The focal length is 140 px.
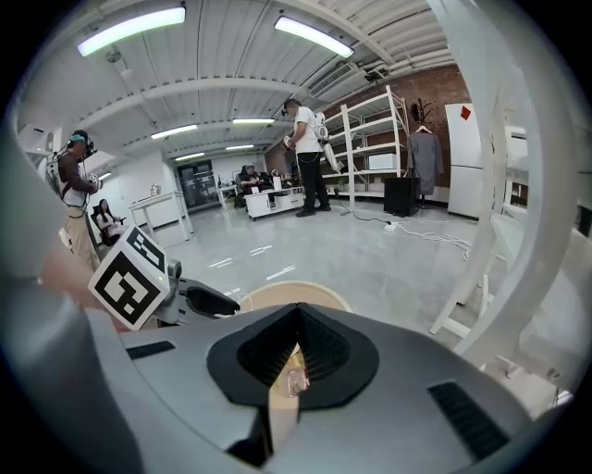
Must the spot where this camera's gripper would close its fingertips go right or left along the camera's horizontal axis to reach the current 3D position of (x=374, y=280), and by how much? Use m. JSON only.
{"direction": "right", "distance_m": 0.396}

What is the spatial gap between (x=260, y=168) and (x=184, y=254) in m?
6.082

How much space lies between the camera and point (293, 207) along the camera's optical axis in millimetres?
2497

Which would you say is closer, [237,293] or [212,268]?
[237,293]

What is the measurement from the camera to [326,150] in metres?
1.831

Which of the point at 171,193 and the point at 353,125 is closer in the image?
the point at 171,193

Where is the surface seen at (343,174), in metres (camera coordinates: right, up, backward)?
(0.945, 1.311, -2.757)

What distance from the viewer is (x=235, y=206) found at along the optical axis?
4959 millimetres

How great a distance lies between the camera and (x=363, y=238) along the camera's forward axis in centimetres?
112.7

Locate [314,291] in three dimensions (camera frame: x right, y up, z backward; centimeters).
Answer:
(3.6, -13.6, -32.9)

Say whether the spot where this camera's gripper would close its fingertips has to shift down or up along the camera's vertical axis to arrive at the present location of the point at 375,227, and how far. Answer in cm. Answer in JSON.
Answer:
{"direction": "up", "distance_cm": 14.3}

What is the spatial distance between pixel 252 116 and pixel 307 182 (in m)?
3.689

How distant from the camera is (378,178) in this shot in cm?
272.2

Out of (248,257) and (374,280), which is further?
(248,257)

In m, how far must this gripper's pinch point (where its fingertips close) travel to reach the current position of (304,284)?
0.251

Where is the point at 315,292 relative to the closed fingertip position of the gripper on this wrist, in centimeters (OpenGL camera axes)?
(4.8, -8.4, -21.9)

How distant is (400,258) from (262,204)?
2009 mm

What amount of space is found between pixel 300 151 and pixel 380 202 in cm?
179.4

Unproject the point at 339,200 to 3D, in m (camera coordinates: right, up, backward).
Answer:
(0.948, 0.830, -3.125)

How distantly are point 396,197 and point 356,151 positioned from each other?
4.572ft

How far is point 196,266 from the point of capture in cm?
102.1

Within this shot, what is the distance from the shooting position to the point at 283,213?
2.502 metres

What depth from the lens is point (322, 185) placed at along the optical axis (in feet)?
7.197

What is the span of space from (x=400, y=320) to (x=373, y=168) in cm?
253.3

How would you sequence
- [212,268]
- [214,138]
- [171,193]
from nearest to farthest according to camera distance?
[212,268], [171,193], [214,138]

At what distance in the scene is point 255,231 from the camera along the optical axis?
5.571ft

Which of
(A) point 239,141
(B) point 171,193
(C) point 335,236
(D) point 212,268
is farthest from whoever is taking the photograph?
(A) point 239,141
